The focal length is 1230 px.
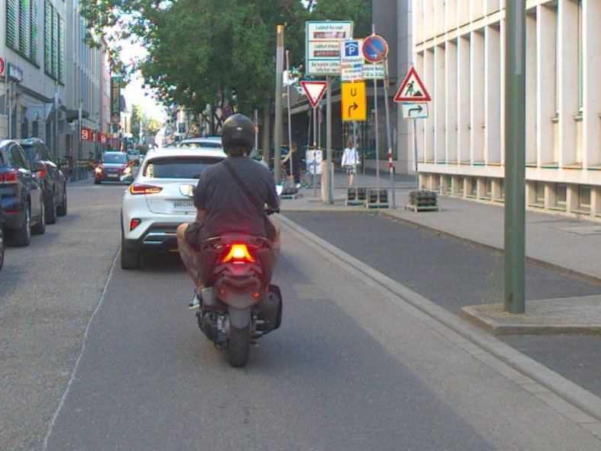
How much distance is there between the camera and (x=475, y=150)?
29153 millimetres

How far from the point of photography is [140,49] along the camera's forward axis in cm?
5179

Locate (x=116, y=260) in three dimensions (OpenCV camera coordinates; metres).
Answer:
(-2.53, 0.45, 16.81)

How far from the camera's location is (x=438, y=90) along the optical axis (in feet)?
108

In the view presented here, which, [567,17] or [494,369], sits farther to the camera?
[567,17]

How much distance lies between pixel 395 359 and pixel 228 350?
52.3 inches

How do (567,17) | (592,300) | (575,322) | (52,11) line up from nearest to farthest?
(575,322) → (592,300) → (567,17) → (52,11)

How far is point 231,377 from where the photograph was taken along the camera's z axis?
848 cm

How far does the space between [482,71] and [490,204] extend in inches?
134

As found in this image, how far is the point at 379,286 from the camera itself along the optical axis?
46.3ft

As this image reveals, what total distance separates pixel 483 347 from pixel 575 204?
44.2 ft

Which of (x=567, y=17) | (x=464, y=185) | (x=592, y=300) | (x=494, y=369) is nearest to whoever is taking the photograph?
(x=494, y=369)

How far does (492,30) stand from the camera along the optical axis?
2781cm

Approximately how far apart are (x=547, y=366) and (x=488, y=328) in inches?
65.2

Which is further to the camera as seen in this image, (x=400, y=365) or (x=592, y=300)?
(x=592, y=300)

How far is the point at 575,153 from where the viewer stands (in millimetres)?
22809

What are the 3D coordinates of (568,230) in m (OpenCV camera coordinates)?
(4.27, 0.06, 19.88)

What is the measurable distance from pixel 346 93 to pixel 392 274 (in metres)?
15.0

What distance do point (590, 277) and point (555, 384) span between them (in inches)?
228

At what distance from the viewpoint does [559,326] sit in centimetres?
1017

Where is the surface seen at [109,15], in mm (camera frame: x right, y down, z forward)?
(-8601, -8994, 54438)

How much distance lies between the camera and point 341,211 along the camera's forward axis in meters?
27.9

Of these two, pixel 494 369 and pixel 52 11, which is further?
pixel 52 11
